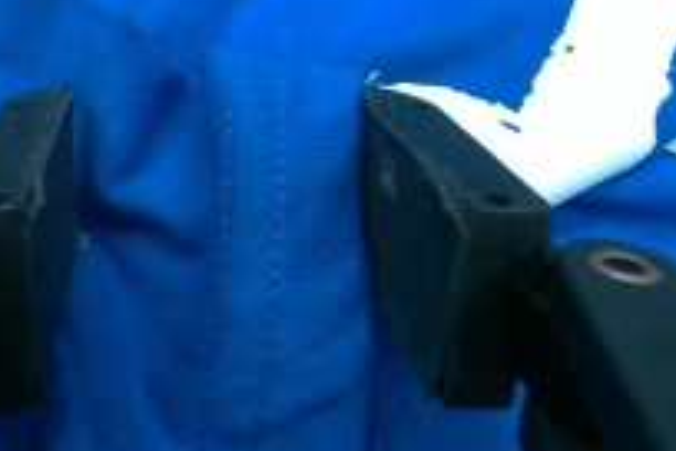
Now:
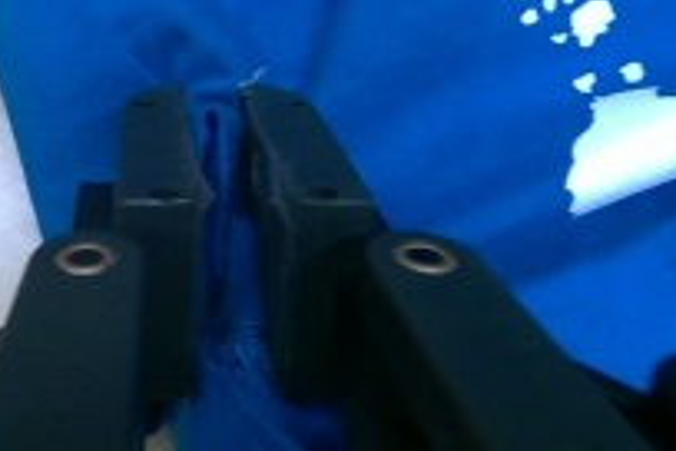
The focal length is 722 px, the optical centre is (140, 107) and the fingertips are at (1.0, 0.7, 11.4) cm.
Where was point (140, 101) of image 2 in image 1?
[15, 103]
